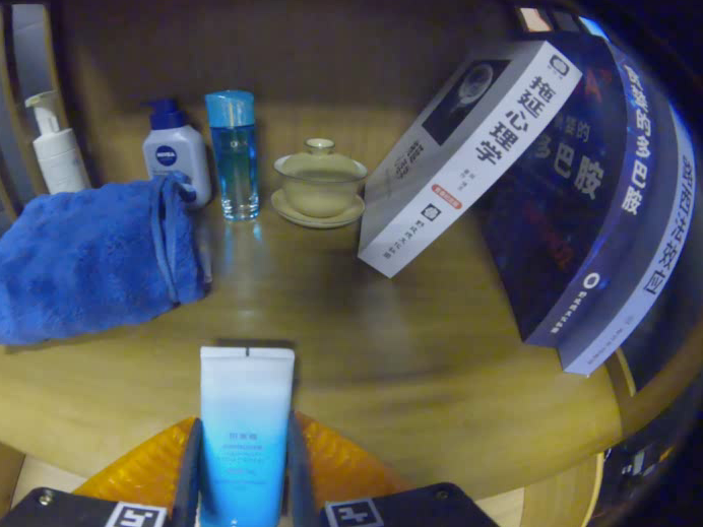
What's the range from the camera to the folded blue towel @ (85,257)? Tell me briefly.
Estimated at 14.2 cm.
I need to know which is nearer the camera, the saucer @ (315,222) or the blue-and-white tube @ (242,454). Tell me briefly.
It looks like the blue-and-white tube is nearer.
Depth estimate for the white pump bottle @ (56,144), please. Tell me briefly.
Looks like 19.9 cm.
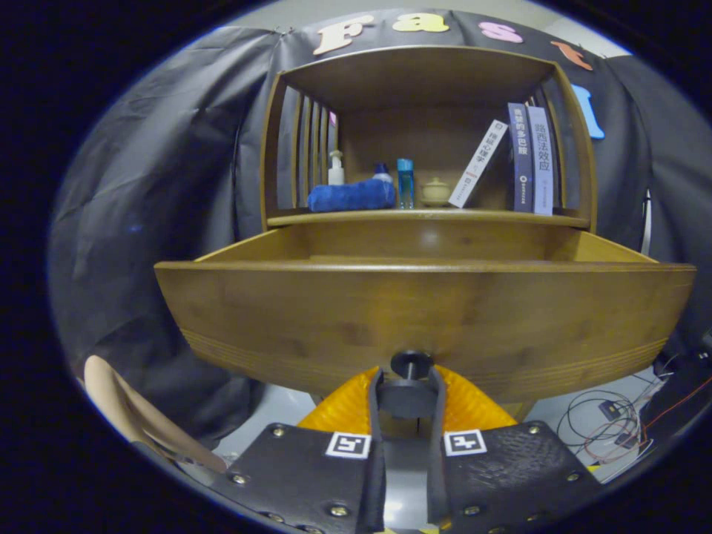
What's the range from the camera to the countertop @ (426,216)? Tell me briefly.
Estimated at 31.3 cm.
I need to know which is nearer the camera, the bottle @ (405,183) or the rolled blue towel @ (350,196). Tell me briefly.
It looks like the rolled blue towel is nearer.
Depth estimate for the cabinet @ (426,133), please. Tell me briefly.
Looks like 56.2 cm.
